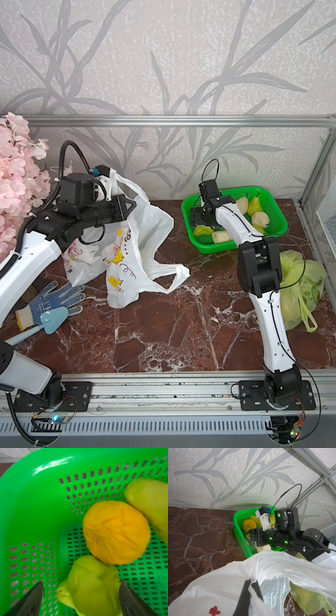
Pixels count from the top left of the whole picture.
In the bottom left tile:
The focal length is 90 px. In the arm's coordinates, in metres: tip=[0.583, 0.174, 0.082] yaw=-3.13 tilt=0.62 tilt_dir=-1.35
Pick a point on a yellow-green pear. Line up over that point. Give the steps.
Yellow-green pear: pixel (92, 586)
Where the gripper would land: (80, 586)
Offset right in the image ≈ 0.012 m
Offset up in the image ≈ 0.004 m
Image right, in the arm's axes = (cos(yaw), sin(yaw)) = (cos(-3.13), sin(-3.13)) = (-1.000, -0.012)
Image up, in the arm's axes = (-sin(yaw), cos(yaw)) = (0.012, -1.000)
Move = offset right · image right + offset up · image up = 0.012 · (-1.000, -0.012) + 0.004 · (0.012, -1.000) = (-0.012, -0.004) m
Target = tip + move = (0.583, 0.174) + (-0.012, -0.004) = (0.571, 0.170) m
Distance to move = √((-0.012)² + (-0.004)²) = 0.013 m
Lined up to begin with (within 0.02 m)? 0.013 < 0.02, so yes
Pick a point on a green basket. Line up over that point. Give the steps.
Green basket: pixel (18, 509)
Where the gripper would land: (80, 586)
Offset right in the image ≈ -0.055 m
Offset up in the image ≈ 0.069 m
Image right, in the arm's axes = (cos(yaw), sin(yaw)) = (cos(-3.13), sin(-3.13)) = (-1.000, -0.012)
Image up, in the arm's axes = (-sin(yaw), cos(yaw)) = (0.012, -1.000)
Move = offset right · image right + offset up · image up = -0.055 · (-1.000, -0.012) + 0.069 · (0.012, -1.000) = (0.056, -0.068) m
Target = tip + move = (0.583, 0.174) + (0.056, -0.068) = (0.639, 0.106) m
Distance to move = √(0.056² + (-0.068)²) = 0.088 m
Lined up to begin with (within 0.02 m)? 0.088 ≥ 0.02, so no
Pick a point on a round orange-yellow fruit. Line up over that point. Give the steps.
Round orange-yellow fruit: pixel (115, 532)
Where the gripper would land: (80, 586)
Offset right in the image ≈ 0.035 m
Offset up in the image ≈ 0.050 m
Image right, in the arm's axes = (cos(yaw), sin(yaw)) = (cos(-3.13), sin(-3.13)) = (-1.000, -0.012)
Image up, in the arm's axes = (-sin(yaw), cos(yaw)) = (0.012, -1.000)
Move = offset right · image right + offset up · image up = 0.035 · (-1.000, -0.012) + 0.050 · (0.012, -1.000) = (-0.034, -0.050) m
Target = tip + move = (0.583, 0.174) + (-0.034, -0.050) = (0.549, 0.124) m
Distance to move = √((-0.034)² + (-0.050)²) = 0.060 m
Lined up to begin with (within 0.02 m)? 0.060 ≥ 0.02, so no
